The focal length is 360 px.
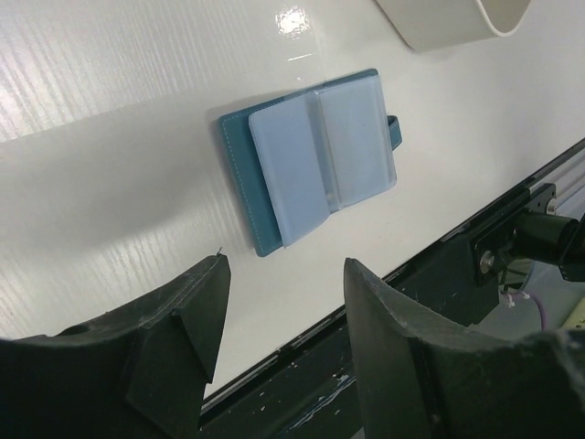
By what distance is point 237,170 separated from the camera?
0.780 ft

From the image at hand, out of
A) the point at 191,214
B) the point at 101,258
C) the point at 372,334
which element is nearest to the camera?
the point at 372,334

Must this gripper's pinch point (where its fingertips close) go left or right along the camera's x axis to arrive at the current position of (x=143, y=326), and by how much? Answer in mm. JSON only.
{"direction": "left", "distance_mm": 28}

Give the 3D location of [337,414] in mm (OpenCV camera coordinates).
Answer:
(42, 195, 361)

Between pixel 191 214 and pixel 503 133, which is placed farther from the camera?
pixel 503 133

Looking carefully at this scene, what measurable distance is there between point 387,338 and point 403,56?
308 mm

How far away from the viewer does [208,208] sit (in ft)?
0.820

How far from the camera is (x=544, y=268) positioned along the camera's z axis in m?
0.559

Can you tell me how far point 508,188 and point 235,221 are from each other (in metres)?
0.379

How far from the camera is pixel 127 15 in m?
0.203

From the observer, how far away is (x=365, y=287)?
104 mm

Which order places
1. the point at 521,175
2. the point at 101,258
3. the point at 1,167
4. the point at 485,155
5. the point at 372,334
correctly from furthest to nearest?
the point at 521,175
the point at 485,155
the point at 101,258
the point at 1,167
the point at 372,334

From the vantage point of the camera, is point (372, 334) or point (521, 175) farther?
point (521, 175)

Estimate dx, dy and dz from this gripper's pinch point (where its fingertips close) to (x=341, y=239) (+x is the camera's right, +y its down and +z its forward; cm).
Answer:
(4.5, -0.2, 17.1)

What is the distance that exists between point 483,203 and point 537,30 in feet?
0.705

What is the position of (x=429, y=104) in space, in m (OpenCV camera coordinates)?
(0.130, -0.116, 0.349)

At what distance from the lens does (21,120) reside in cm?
18.6

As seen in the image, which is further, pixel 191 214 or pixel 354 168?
pixel 354 168

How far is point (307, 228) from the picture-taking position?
27.2 centimetres

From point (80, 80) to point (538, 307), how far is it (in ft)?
2.185

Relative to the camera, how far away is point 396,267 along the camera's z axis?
1.214ft

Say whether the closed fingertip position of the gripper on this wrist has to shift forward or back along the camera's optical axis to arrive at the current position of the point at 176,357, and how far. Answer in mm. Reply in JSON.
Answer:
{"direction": "back", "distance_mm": 63}

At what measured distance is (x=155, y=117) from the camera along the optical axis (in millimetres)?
221

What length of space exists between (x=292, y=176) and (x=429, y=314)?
0.598 ft

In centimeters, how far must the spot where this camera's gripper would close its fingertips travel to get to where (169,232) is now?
12.0

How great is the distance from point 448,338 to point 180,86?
0.713 ft

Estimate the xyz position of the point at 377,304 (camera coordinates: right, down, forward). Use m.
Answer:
(0.021, 0.021, 0.092)
